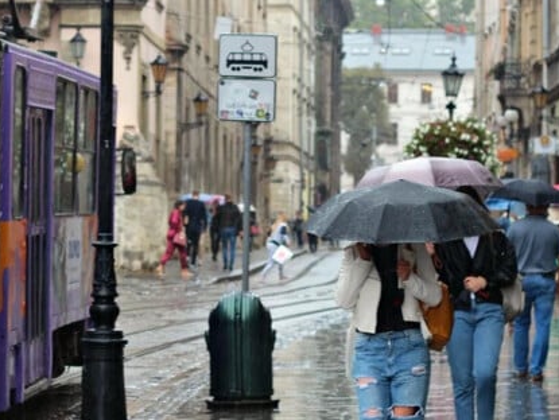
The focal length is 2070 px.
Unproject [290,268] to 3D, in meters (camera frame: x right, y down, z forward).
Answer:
(0.28, 1.54, 54.44)

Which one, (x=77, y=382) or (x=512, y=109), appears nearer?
(x=77, y=382)

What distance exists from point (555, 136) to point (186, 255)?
1529 cm

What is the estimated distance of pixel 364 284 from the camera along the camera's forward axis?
1028 centimetres

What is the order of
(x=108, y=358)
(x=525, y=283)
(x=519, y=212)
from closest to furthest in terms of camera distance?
(x=108, y=358)
(x=525, y=283)
(x=519, y=212)

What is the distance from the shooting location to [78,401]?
58.4 feet

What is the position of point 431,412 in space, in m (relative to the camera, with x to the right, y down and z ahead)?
(1.17, 1.56, 15.96)

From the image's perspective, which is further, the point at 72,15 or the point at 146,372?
the point at 72,15

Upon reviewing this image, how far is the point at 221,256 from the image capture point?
6099cm

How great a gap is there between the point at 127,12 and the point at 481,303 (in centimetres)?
3609

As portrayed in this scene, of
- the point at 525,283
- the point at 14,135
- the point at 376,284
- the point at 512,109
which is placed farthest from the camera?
the point at 512,109

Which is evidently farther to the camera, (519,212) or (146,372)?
(519,212)

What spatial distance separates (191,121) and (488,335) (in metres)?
45.8

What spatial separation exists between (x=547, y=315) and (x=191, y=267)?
106ft

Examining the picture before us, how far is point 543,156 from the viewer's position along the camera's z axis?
172 ft

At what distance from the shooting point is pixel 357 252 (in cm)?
1031

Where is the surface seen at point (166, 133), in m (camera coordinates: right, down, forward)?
(-2.98, -2.00, 54.48)

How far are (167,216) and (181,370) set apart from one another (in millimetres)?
31943

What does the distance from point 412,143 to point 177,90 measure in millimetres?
11407

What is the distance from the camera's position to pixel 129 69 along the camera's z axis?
48189 millimetres

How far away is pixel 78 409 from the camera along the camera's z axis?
1708 centimetres

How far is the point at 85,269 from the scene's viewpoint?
18.1 meters

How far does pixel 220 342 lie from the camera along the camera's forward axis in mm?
15972
